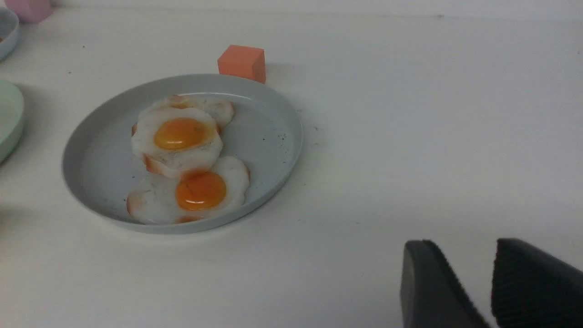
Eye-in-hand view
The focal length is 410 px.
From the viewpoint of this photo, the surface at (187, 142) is 33 centimeters away.
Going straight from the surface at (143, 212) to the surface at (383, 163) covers 19 centimeters.
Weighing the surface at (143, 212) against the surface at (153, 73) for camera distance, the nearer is the surface at (143, 212).
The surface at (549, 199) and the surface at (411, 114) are 14 centimeters apart.
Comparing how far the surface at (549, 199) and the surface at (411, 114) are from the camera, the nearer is the surface at (549, 199).
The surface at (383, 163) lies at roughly 35 centimeters from the camera.
